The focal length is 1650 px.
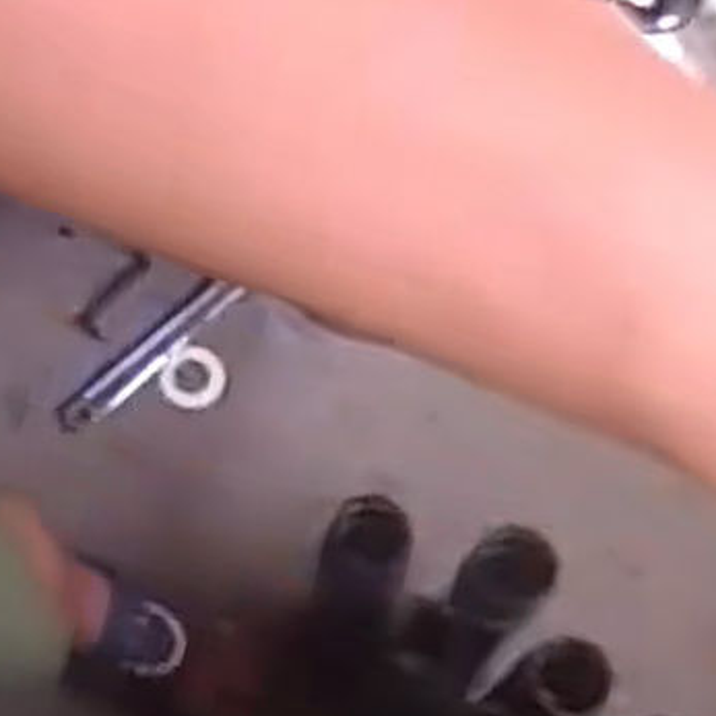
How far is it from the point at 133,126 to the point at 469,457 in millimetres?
1343

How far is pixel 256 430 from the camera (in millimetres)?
1566

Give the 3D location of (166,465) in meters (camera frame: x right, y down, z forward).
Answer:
(-0.183, 0.102, 1.556)

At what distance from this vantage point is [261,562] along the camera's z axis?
1548mm

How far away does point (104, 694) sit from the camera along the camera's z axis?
1.487 meters

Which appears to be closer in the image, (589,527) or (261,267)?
(261,267)

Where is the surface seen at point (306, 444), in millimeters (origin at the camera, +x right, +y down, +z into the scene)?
(-49, 82, 1565)

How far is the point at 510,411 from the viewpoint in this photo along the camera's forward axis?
1538 mm

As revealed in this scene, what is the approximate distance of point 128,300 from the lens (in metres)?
1.577

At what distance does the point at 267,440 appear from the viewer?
156.6cm

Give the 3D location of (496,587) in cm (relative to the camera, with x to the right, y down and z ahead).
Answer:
(9.4, 15.7, 113.8)

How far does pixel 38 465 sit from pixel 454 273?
1.333 meters

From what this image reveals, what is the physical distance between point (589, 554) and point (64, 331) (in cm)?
53.5

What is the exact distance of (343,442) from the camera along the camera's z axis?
1567 mm

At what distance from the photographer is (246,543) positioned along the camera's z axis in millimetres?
1551

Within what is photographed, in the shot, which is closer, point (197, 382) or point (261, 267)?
point (261, 267)

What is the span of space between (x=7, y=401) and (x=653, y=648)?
0.636 m

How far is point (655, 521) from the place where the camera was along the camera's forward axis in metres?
1.506

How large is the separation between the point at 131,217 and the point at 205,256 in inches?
0.49

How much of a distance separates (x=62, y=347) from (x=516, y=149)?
136.3 centimetres
